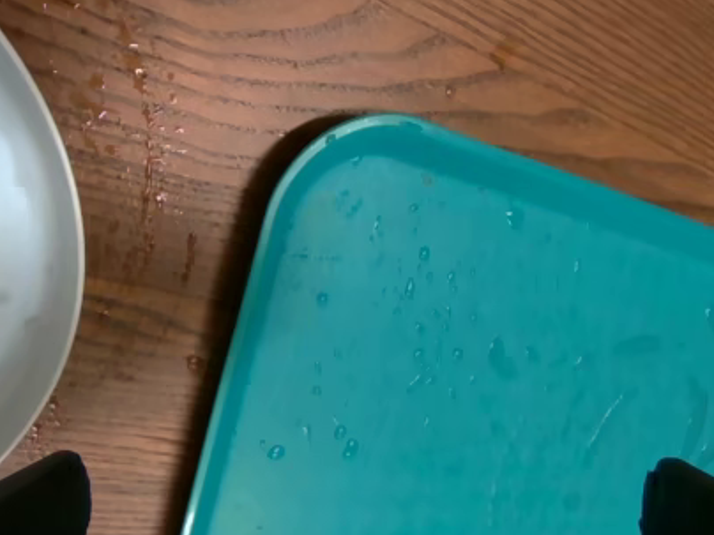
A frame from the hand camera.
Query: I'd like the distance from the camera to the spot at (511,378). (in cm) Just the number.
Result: 27.7
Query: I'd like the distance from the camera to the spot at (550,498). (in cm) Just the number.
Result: 30.8
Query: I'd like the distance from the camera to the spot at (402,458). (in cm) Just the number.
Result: 26.0
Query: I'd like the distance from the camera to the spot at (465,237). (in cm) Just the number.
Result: 24.8
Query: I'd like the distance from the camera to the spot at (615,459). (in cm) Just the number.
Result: 32.3
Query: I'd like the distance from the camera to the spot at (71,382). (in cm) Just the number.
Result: 19.6
